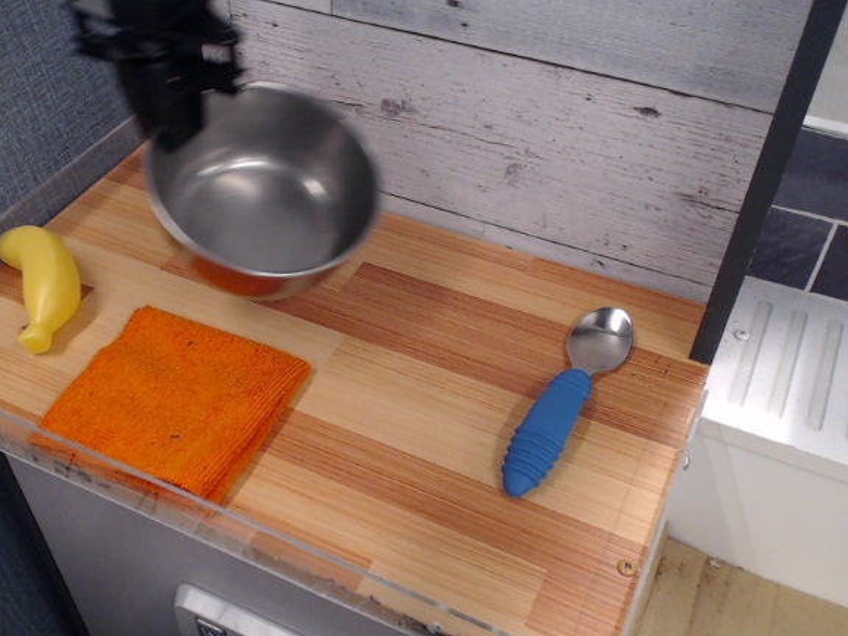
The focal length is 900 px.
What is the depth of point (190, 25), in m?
0.405
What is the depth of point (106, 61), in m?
0.444
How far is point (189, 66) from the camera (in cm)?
41.7
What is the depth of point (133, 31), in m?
0.407
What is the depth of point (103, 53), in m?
0.442
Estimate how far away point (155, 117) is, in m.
0.451
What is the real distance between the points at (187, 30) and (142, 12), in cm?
2.1
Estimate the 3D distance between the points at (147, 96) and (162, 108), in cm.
1.7
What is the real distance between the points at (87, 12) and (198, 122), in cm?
7.1
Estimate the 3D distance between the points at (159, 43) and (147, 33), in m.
0.032
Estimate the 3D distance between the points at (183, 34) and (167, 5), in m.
0.018
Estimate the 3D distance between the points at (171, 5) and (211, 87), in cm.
3.9
